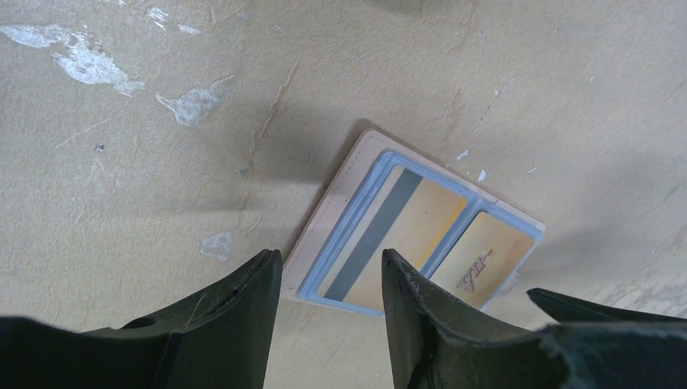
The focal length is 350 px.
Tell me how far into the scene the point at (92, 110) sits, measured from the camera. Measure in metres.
roughly 0.131 metres

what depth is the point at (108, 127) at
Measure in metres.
roughly 0.135 metres

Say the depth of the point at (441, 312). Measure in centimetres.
roughly 8.0 centimetres

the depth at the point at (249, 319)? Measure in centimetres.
roughly 9.6 centimetres

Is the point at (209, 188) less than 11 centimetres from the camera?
no

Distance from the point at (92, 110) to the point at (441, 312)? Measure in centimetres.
roughly 14.2 centimetres

